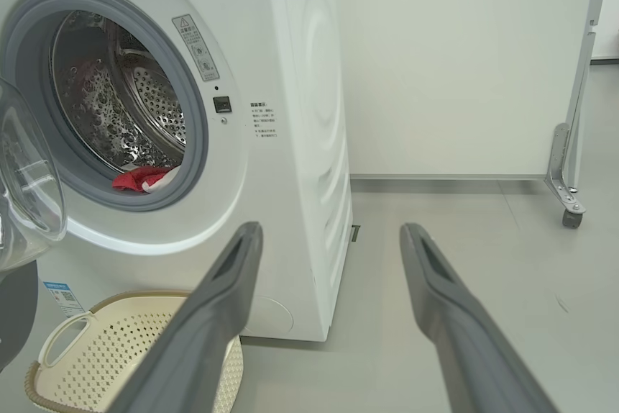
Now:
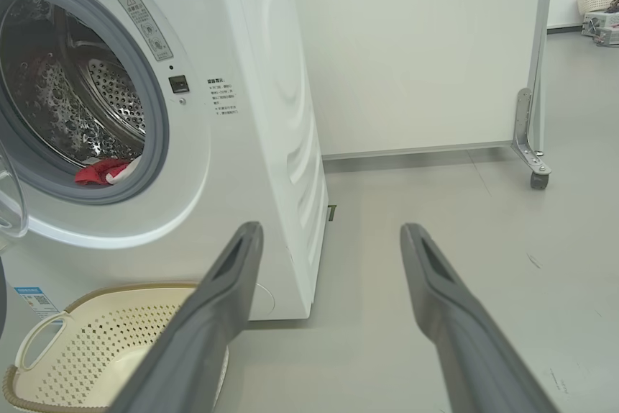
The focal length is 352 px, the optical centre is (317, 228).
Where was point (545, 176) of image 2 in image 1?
[578, 215]
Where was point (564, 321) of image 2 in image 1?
[590, 372]
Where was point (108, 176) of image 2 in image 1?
[144, 184]
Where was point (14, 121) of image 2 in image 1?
[61, 124]
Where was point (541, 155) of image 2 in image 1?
[575, 192]
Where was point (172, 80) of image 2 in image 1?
[216, 100]
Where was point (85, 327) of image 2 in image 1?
[107, 328]
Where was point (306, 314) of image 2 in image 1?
[324, 337]
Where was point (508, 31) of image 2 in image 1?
[550, 65]
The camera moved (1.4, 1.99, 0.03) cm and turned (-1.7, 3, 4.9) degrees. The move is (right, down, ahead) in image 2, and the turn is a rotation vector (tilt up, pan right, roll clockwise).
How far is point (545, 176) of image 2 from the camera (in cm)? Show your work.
Same point in image 1: (578, 215)
Lens distortion: small
Corrected for the turn = (578, 215) rotated by (1.7, -3, -4.9) degrees = (549, 184)
Disparity in y = 184 − 176 = 8 px, too small to triangulate
Estimated depth ≈ 84.9 cm
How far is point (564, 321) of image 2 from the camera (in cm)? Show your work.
Same point in image 1: (590, 372)
Lens distortion: too large to triangulate
Estimated depth ≈ 55.6 cm
